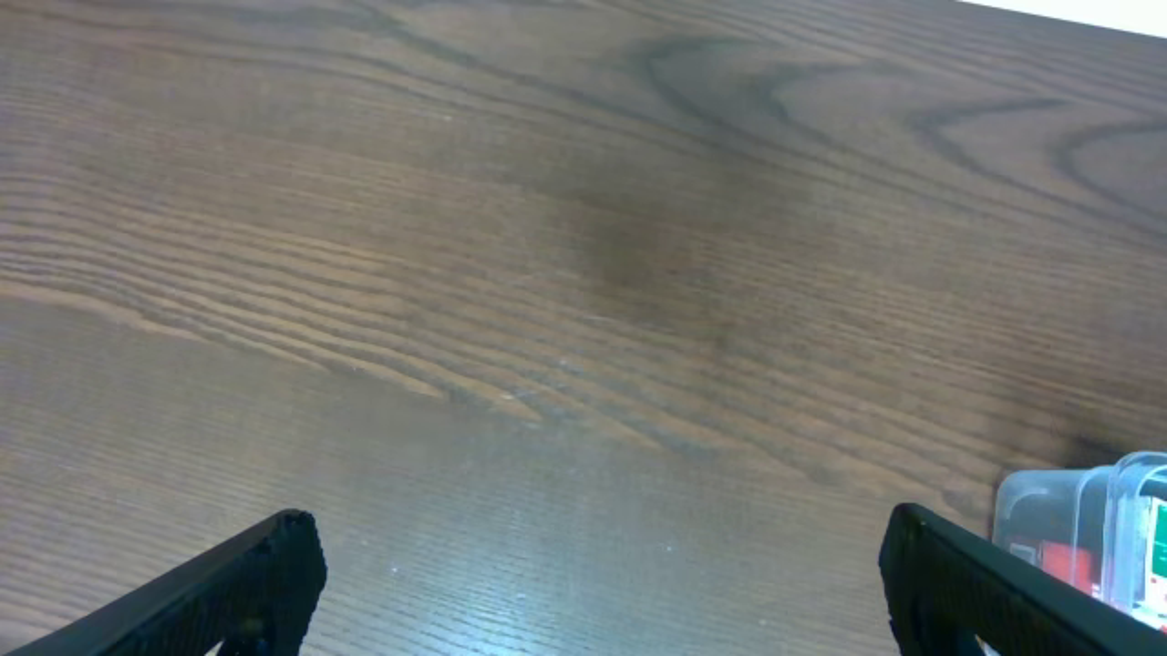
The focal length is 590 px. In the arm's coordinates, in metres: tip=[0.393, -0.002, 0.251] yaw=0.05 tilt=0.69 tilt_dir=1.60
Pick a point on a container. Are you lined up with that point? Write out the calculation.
Container: pixel (1080, 522)
Spot straight below the gripper: (577, 487)
Offset right in the picture ~ 0.255 m
Offset up in the picture ~ -0.013 m
Picture right, in the arm's axes = (cos(yaw), sin(yaw)) = (cos(0.05), sin(0.05)) = (0.999, 0.050)
Picture up, in the arm's axes = (-sin(yaw), cos(yaw)) = (-0.050, 0.999)
Move = offset right * picture right + offset up * picture up = 0.255 * (0.999, 0.050) + (-0.013) * (-0.050, 0.999) = (0.255, 0.000) m
New position = tip + move = (0.393, -0.002) + (0.255, 0.000) = (0.648, -0.002) m
Length of the move = sqrt(0.255**2 + 0.000**2) = 0.255 m
Lined up (within 0.02 m)? 0.255 >= 0.02, so no
